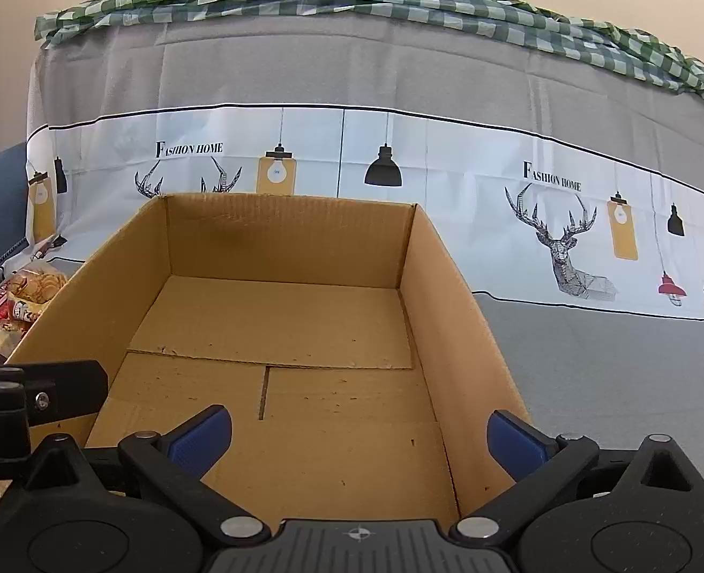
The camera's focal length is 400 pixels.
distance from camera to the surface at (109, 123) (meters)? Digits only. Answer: 0.574
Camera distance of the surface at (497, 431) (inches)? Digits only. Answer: 4.7
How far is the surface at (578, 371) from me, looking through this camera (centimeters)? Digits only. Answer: 39.9
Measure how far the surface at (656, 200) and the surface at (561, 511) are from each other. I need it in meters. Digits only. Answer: 0.852
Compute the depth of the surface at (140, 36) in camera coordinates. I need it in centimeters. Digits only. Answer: 53.5
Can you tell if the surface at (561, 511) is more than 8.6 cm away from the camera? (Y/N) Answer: N
